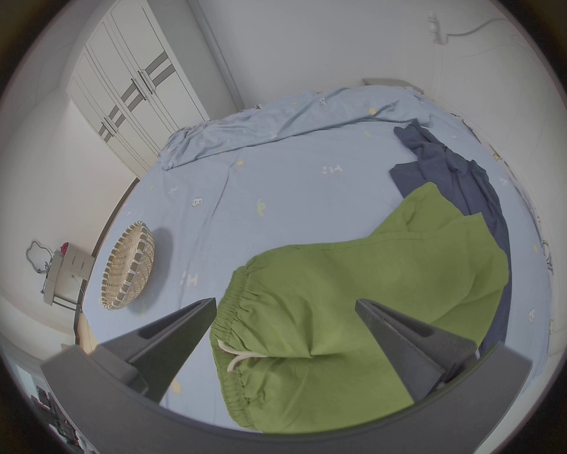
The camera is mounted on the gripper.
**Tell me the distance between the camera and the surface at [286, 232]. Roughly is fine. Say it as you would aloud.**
Three hundred millimetres.

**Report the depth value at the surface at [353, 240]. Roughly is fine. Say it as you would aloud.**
Two hundred fifty-two millimetres.

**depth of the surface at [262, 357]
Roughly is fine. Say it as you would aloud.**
One hundred seventy-two millimetres.

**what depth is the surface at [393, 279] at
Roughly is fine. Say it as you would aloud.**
One hundred eighty-six millimetres.

